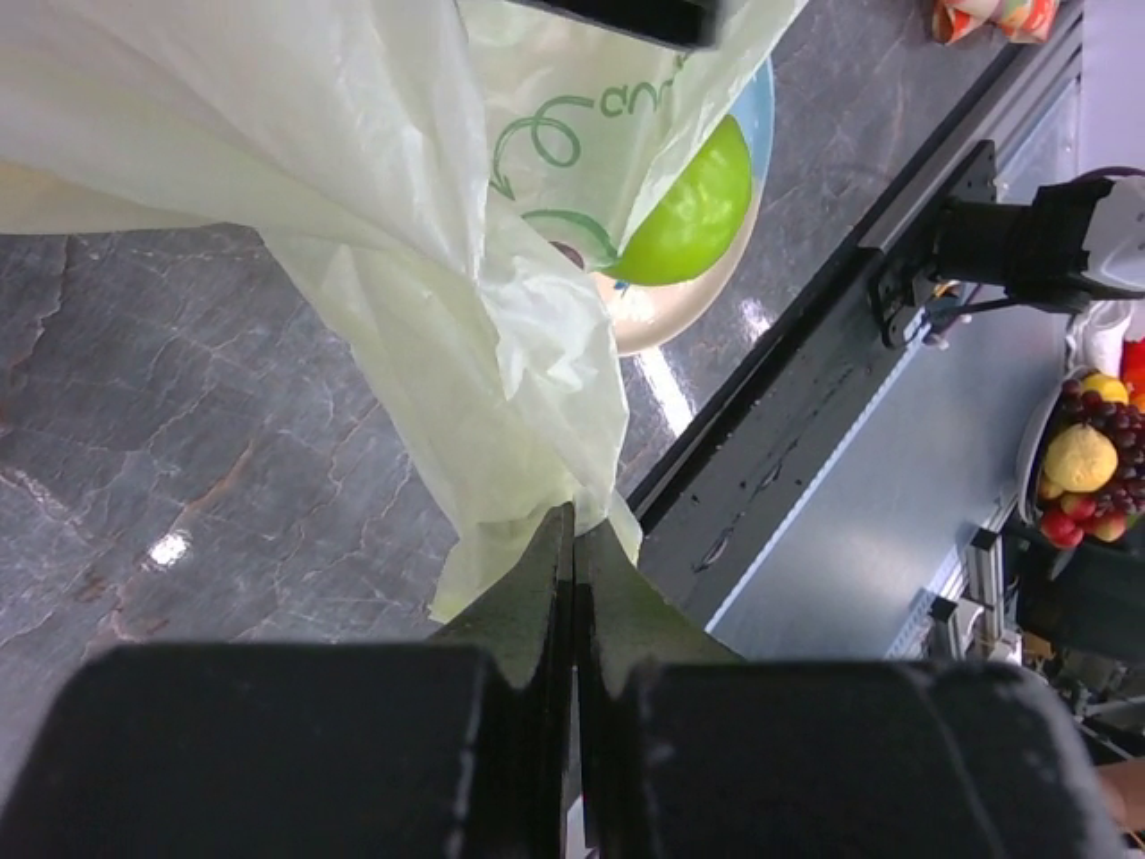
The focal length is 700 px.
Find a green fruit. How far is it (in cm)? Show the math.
Pixel: (689, 231)
Edge pixels: (646, 286), (749, 153)
Apparent size = √((749 - 646)² + (286 - 153)²) = 168 px
Real size ≈ 6.6 cm
Depth = focal length × real size / apparent size = 700 × 6.6 / 168 = 27.5 cm
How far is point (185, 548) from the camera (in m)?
0.26
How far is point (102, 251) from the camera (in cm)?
21.7
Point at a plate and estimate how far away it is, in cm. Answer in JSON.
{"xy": [650, 314], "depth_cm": 37.6}
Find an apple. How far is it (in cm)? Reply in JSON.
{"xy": [1076, 505], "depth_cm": 87.1}
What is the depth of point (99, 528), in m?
0.24
